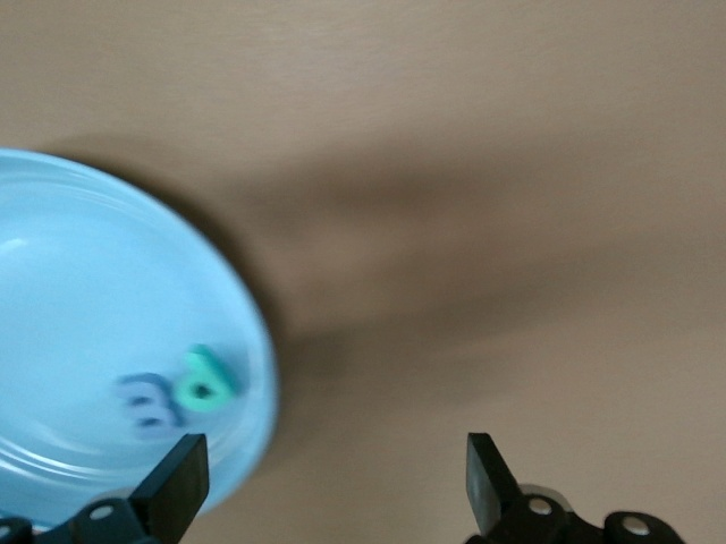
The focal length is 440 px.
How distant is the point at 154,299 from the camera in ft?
0.668

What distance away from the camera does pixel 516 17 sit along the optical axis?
0.558ft

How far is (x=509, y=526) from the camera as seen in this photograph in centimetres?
9.6

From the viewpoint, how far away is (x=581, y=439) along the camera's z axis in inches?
9.44

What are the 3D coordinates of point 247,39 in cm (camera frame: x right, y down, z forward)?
(-4.7, -9.4, 17.2)

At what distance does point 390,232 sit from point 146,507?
0.135 meters

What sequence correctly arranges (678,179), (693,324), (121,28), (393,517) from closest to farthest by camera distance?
(121,28) < (678,179) < (693,324) < (393,517)

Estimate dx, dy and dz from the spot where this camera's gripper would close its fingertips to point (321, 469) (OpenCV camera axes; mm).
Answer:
(-15, 46, 80)

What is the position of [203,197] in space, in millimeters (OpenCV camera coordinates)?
(-71, -35, 192)

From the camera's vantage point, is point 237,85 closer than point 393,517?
Yes

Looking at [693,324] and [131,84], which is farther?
[693,324]

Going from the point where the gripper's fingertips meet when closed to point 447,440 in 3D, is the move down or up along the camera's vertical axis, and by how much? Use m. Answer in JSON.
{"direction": "down", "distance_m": 0.027}

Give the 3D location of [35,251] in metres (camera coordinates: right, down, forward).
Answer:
(-0.149, -0.012, 0.196)

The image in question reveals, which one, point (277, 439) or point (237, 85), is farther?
point (277, 439)

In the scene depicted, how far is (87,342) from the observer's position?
212mm

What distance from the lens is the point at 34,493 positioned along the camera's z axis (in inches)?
9.04

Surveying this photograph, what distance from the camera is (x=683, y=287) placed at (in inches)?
8.24

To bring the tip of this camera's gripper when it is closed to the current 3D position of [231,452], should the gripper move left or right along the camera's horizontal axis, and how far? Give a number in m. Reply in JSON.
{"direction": "left", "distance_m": 0.056}

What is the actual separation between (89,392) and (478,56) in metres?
0.241

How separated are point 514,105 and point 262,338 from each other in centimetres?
14.3

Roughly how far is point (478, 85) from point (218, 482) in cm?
22.1

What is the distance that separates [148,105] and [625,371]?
0.258m

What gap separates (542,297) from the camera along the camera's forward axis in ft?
0.691

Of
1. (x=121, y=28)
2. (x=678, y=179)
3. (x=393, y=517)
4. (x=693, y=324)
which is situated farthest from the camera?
(x=393, y=517)

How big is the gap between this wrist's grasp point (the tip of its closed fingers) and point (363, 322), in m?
0.064

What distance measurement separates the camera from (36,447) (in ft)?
0.754

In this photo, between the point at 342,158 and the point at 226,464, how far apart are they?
0.521 feet
